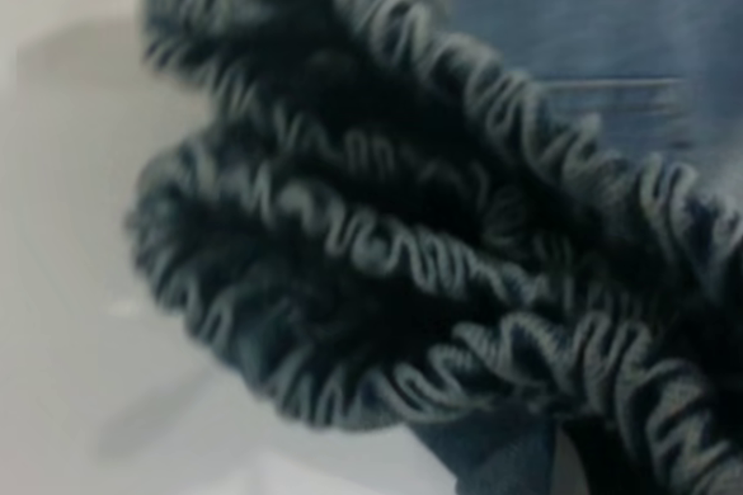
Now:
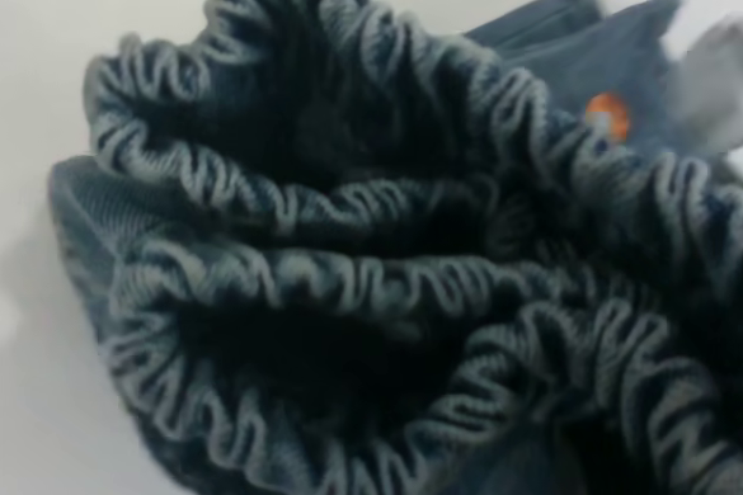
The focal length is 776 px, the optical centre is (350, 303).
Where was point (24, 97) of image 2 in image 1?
out of view
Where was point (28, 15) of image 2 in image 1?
out of view
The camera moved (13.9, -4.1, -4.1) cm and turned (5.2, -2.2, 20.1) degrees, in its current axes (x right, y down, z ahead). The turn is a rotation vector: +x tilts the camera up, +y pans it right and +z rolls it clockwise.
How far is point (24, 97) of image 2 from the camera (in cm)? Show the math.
Same point in image 1: out of view, so can't triangulate
Depth ≈ 29.4 cm
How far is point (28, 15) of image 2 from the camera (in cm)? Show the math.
Same point in image 1: out of view, so can't triangulate
Depth ≈ 30.4 cm
